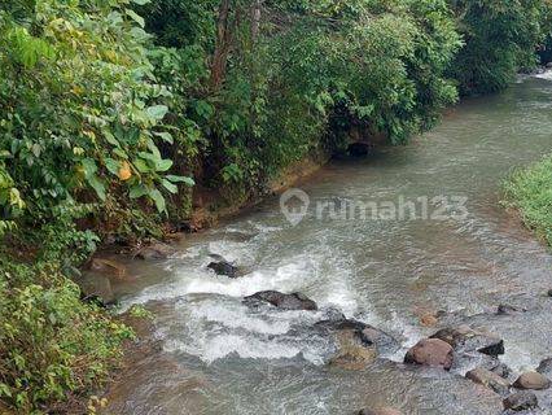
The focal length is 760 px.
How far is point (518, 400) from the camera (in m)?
7.121
